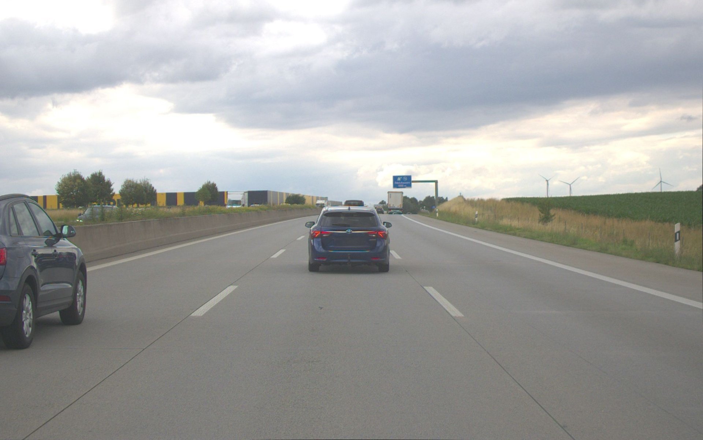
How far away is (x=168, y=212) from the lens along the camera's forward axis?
45520 millimetres

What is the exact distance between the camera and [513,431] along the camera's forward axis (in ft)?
27.6

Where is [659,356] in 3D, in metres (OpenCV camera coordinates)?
(3.13, 1.41, 12.64)

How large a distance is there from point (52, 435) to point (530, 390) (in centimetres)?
405

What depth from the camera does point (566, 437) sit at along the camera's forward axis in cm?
819

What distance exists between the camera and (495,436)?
8249 millimetres

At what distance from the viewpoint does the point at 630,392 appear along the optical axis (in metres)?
10.2

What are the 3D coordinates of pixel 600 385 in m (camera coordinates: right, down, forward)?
(2.15, 1.45, 10.74)

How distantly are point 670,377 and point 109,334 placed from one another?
6.37 metres

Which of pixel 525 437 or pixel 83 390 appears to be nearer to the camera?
pixel 525 437

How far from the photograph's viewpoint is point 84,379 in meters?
10.7

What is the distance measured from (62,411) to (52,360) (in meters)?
2.93

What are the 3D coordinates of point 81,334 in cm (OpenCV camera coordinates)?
(-304, 134, 1425)

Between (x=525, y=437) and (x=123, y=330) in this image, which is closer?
(x=525, y=437)

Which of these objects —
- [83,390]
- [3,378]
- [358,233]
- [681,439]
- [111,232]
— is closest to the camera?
[681,439]

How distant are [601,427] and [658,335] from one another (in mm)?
6532

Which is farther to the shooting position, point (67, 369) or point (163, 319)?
point (163, 319)

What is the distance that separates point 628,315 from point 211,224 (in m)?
39.7

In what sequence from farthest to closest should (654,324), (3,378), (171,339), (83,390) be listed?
(654,324) > (171,339) > (3,378) > (83,390)

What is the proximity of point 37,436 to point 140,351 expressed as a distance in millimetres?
4524

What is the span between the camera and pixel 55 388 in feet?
33.5

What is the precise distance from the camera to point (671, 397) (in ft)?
32.4

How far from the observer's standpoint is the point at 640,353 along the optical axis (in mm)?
12834
